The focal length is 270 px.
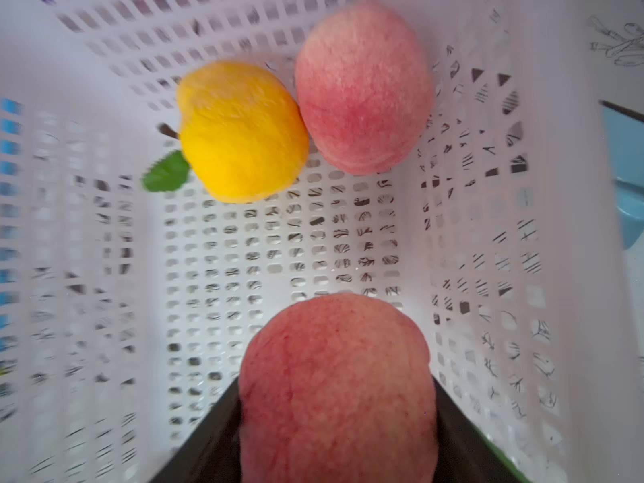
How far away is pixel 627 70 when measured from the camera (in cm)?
16.5

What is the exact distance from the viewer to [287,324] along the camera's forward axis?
79mm

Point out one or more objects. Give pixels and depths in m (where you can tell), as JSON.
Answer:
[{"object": "white basket", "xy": [476, 209]}, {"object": "yellow fruit", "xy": [242, 129], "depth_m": 0.130}]

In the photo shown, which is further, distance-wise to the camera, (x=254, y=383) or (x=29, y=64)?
(x=29, y=64)

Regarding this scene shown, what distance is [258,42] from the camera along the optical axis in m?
0.16

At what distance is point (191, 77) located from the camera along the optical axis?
139 millimetres

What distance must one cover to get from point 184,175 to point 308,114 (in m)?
0.07

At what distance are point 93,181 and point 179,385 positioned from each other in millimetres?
141

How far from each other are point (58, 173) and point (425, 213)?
0.22 m

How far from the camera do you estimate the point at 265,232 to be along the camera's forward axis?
197 millimetres

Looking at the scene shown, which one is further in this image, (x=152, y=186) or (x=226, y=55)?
(x=226, y=55)

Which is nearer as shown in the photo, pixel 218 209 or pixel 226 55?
pixel 226 55

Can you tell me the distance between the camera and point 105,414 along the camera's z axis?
0.18 m

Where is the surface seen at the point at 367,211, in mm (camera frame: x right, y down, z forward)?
(32, -19, 186)

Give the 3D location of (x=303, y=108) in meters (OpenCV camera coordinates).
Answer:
(-0.009, -0.063, 0.137)

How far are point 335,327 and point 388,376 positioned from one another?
1.8 centimetres

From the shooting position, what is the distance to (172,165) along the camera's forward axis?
149 mm

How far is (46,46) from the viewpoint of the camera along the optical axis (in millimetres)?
148
